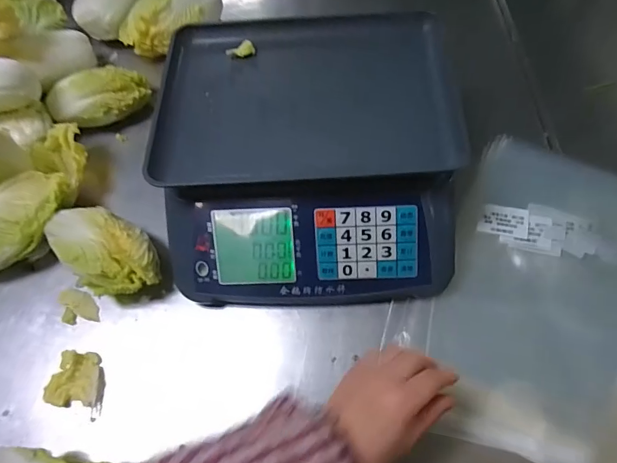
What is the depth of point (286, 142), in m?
0.430
